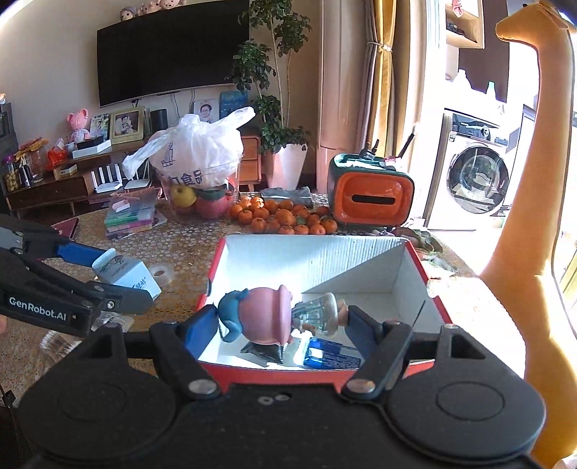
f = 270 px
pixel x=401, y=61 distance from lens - 1125 millimeters.
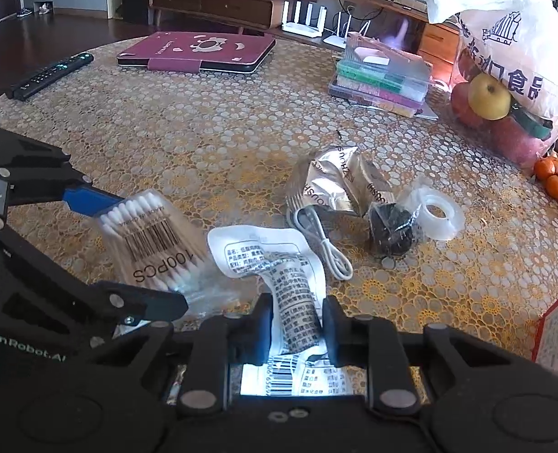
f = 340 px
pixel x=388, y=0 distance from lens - 1354 millimeters.
